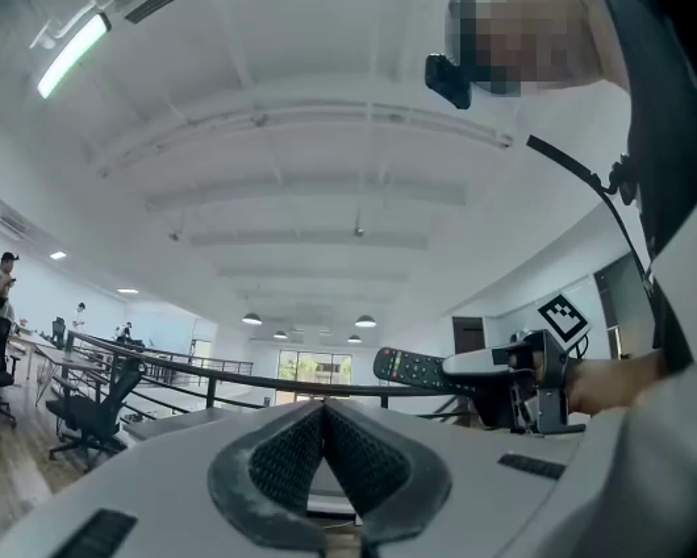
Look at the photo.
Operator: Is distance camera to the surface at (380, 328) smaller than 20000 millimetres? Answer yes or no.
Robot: Yes
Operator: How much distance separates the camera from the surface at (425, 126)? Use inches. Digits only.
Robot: 88
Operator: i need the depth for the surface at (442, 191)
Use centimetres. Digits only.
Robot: 335
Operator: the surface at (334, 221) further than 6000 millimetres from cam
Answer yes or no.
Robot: No
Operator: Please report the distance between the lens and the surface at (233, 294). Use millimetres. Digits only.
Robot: 7071
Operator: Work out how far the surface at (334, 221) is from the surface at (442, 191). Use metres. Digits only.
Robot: 2.20
